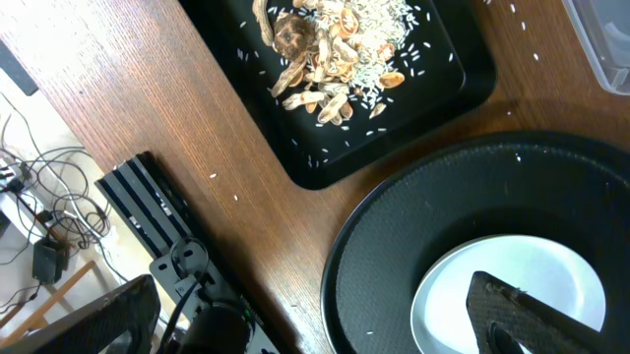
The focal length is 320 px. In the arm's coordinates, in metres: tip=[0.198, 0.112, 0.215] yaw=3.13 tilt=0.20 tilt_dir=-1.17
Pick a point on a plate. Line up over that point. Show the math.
Plate: at (536, 265)
Going straight down, the gripper lands at: (333, 150)
Offset right in the picture ≈ 0.209 m
Offset up in the picture ≈ -0.111 m
Picture right, in the arm's axes = (cos(yaw), sin(yaw)) = (cos(3.13), sin(3.13)) = (-1.000, 0.012)
Picture up, in the arm's axes = (-sin(yaw), cos(yaw)) = (-0.012, -1.000)
Move = offset right * picture right + offset up * picture up = 0.209 * (-1.000, 0.012) + (-0.111) * (-0.012, -1.000) = (-0.208, 0.114) m
New position = tip + move = (0.198, 0.112) + (-0.208, 0.114) = (-0.010, 0.226) m
Distance to move = sqrt((-0.208)^2 + 0.114^2) = 0.237 m
Lined up to begin with (within 0.02 m)? 0.237 >= 0.02, so no
